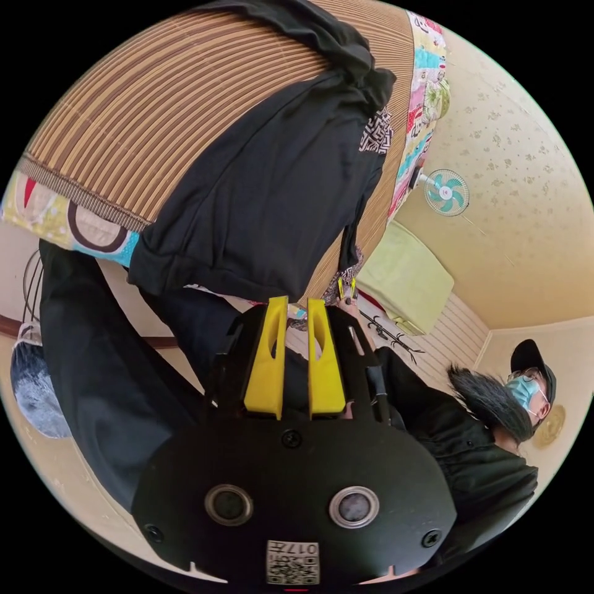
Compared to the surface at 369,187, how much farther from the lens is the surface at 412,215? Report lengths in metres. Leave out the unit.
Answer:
1.16
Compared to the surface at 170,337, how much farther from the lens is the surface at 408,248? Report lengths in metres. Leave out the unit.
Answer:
0.72
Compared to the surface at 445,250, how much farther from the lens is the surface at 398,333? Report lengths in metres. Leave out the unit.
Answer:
0.51
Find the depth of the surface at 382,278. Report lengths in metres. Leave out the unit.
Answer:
2.01
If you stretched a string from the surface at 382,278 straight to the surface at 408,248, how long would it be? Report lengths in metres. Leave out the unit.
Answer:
0.57
